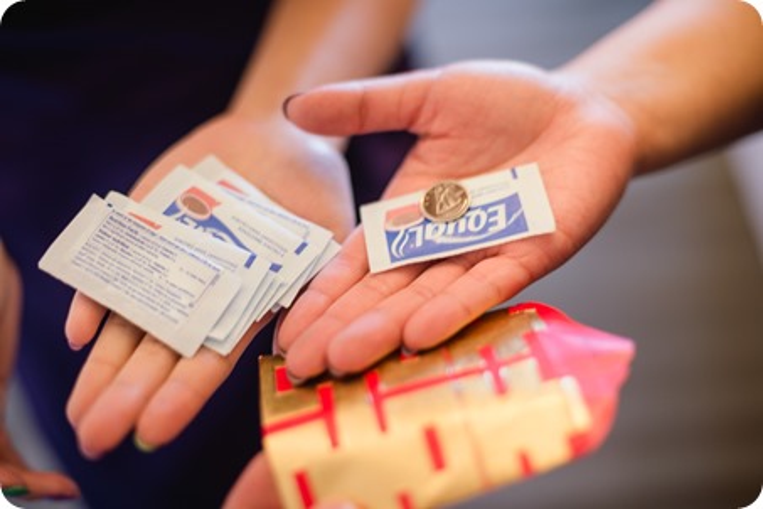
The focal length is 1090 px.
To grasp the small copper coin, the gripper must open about 2 cm.
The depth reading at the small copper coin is 40 cm.
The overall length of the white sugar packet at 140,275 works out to 6 cm.
